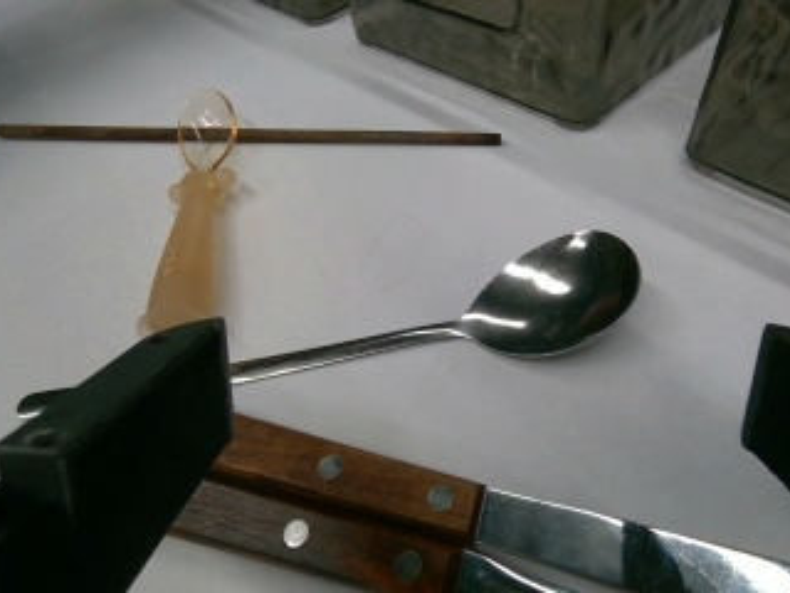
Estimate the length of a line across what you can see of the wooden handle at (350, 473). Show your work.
True size ≈ 1.3 cm
Edge pixels: (342, 506), (356, 451)
Size in the image = √((356 − 342)² + (506 − 451)²) = 57 px
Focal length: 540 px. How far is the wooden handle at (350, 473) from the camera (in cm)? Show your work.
Distance = focal length × true size ÷ size in the image = 540 × 1.3 ÷ 57 = 12.3 cm
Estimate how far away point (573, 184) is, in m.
0.20
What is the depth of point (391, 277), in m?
0.18
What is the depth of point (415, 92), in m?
0.25
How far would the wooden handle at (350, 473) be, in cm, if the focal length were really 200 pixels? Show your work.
Distance = focal length × true size ÷ size in the image = 200 × 1.3 ÷ 57 = 4.6 cm
